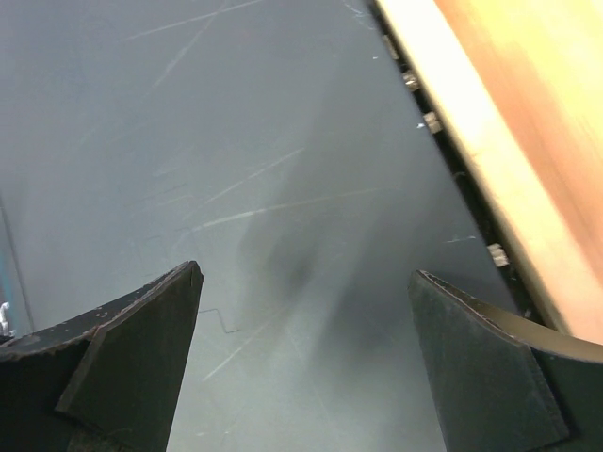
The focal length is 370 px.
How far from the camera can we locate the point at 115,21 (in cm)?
21.8

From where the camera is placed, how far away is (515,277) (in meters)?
0.144

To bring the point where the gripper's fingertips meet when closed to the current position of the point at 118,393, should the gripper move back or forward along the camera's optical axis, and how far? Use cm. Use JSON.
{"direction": "back", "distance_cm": 6.3}

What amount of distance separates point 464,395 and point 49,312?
0.248 m

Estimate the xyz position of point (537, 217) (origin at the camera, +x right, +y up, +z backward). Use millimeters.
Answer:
(82, 4, -130)

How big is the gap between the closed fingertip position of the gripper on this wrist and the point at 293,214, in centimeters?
3.7

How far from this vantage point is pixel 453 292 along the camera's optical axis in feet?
0.369

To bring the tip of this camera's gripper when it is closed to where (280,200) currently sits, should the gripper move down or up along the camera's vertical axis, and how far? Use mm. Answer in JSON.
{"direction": "up", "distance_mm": 34}

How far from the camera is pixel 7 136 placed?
0.830 ft

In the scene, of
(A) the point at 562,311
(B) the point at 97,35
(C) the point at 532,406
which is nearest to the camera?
(C) the point at 532,406

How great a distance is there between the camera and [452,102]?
0.466 ft

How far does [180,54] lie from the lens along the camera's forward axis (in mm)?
200

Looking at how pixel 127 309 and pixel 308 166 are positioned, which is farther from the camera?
pixel 308 166

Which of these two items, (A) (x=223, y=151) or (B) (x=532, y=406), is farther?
(A) (x=223, y=151)

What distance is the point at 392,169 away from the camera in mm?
157

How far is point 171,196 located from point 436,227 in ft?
0.451

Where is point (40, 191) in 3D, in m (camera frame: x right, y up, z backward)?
(-0.173, 0.025, -0.239)

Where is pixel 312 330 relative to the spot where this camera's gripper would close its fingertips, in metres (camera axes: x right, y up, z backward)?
(0.005, -0.027, -0.020)

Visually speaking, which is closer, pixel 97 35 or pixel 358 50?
pixel 358 50

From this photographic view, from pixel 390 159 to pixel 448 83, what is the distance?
0.119 feet

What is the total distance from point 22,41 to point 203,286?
0.717ft

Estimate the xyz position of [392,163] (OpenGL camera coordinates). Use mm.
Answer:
(37, 28, -157)

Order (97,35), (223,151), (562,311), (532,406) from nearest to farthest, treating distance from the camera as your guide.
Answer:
(532,406), (562,311), (223,151), (97,35)

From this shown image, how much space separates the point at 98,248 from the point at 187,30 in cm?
13.5

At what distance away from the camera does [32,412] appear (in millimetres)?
60

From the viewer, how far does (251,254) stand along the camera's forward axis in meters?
0.182
